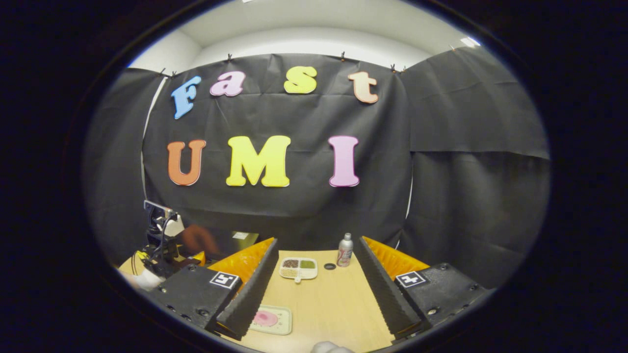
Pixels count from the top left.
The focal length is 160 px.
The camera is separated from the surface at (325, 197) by 78.6 cm.
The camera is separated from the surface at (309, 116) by 75.6 cm.
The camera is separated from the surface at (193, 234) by 45.1 cm.
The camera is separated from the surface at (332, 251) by 70.5 cm.
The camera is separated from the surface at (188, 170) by 68.4 cm.
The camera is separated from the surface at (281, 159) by 75.9 cm.
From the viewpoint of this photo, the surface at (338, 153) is 77.0 cm away.
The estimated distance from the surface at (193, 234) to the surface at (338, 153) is 80.1 cm.
